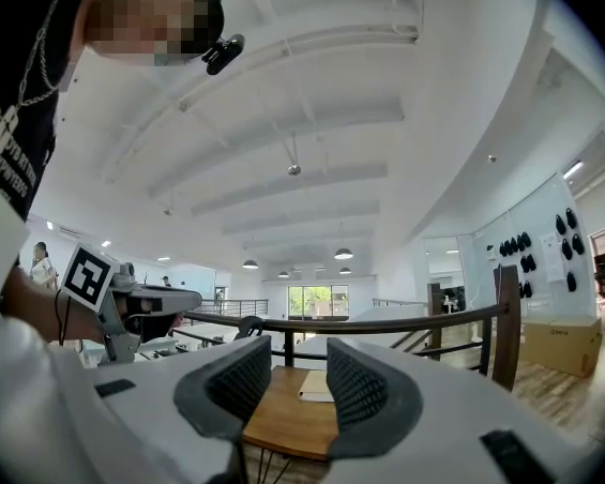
Input: Depth difference? point column 244, row 186 vs. point column 427, row 169. (in m) Tell me briefly.
Output: About 2.1 m.
Input: Which one is more distant from the lens: point column 407, row 235 or point column 423, row 199? Tell me briefly.
Output: point column 407, row 235
Input: Which one is farther, camera-wise: point column 286, row 110 or point column 290, row 306? Tell me briefly.
Output: Point column 290, row 306 sits farther back.
Input: Straight-line distance, point column 407, row 235 to point column 427, row 169? (in m) Tell me briefly.
Output: That's roughly 1.2 m.
Input: How far away does point column 434, row 197 sit from the point where this was shot? (in m) Tell me briefly.
Output: Its depth is about 1.6 m.
